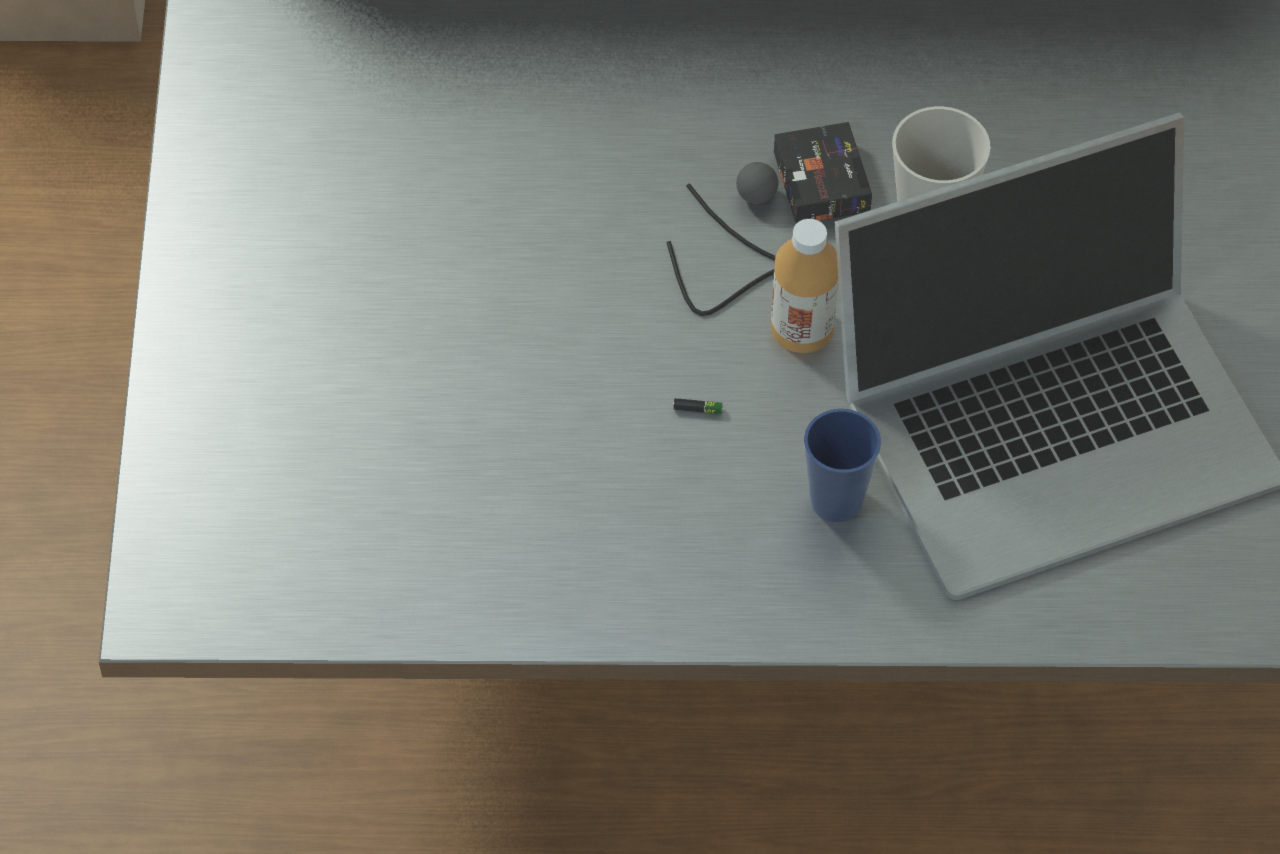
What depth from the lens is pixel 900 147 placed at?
125.30 inches

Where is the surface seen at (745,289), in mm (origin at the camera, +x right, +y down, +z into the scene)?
(98, -128, 3189)

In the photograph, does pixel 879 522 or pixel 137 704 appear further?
pixel 137 704

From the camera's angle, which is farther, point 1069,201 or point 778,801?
point 778,801

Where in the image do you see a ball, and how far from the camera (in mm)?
(757, 183), 3219 mm

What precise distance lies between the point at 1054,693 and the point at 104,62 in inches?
56.49

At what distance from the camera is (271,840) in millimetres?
3672

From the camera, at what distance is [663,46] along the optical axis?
11.017 feet

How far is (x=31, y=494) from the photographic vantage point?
3.916 m

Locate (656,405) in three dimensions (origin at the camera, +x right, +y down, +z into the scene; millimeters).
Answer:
(15, -20, 3120)

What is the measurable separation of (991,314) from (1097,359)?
11.2cm

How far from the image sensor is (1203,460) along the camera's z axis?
3077 mm

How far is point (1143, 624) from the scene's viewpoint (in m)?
2.995

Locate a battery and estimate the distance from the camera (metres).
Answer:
[698, 406], 3.109 metres

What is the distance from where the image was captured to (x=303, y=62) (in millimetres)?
3344

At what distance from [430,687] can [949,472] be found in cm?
90.7

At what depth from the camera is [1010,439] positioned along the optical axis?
308.8 cm

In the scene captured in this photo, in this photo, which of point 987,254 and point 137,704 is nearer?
point 987,254

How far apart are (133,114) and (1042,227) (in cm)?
153.7
